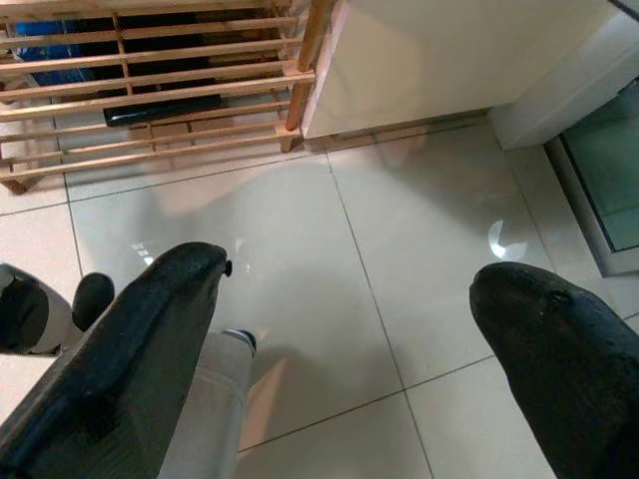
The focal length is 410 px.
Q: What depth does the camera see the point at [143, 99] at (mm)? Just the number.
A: 595
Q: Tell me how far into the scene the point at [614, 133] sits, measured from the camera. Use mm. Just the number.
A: 980
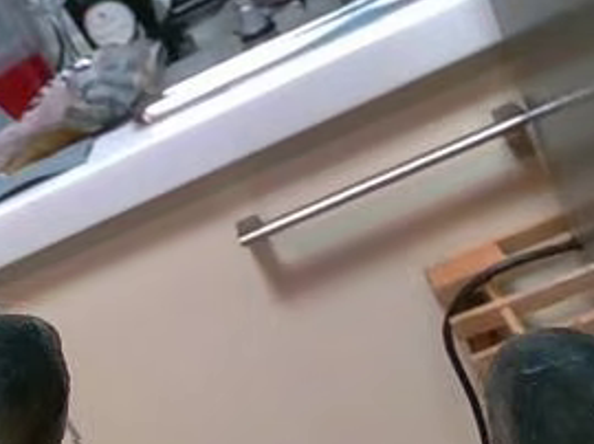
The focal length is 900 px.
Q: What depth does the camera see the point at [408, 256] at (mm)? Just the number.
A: 627
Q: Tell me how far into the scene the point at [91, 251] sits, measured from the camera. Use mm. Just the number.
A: 611
